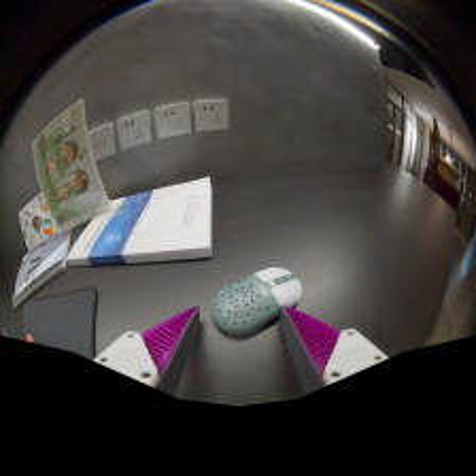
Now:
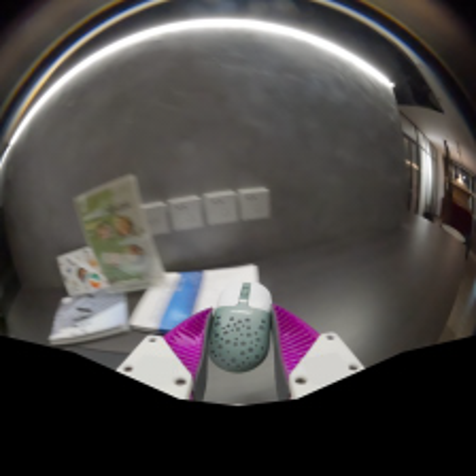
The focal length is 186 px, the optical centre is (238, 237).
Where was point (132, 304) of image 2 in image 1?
[74, 239]
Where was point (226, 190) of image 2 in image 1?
[180, 101]
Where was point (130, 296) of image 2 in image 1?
[74, 232]
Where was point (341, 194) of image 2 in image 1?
[313, 117]
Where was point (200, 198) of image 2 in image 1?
[150, 111]
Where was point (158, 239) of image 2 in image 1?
[103, 162]
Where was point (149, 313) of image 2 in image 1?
[86, 242]
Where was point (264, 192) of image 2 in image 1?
[222, 102]
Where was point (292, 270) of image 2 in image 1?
[256, 188]
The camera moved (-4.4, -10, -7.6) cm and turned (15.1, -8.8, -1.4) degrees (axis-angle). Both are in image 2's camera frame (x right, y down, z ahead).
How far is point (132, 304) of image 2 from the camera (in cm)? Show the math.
Match in image 1: (74, 239)
Lens distortion: too large to triangulate
Estimated depth ~ 42.7 cm
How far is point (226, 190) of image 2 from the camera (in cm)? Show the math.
Match in image 1: (180, 101)
Lens distortion: too large to triangulate
Estimated depth ~ 52.3 cm
